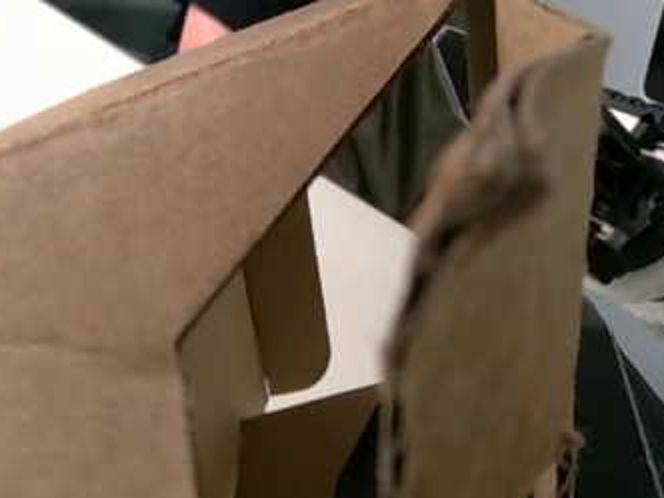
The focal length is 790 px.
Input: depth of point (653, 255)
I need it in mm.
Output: That's 305mm.
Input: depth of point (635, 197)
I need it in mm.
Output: That's 287mm.
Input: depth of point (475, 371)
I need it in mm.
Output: That's 64mm.
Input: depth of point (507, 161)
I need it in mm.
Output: That's 60mm.
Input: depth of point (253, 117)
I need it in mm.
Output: That's 58mm.
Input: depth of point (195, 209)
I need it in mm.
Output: That's 57mm.
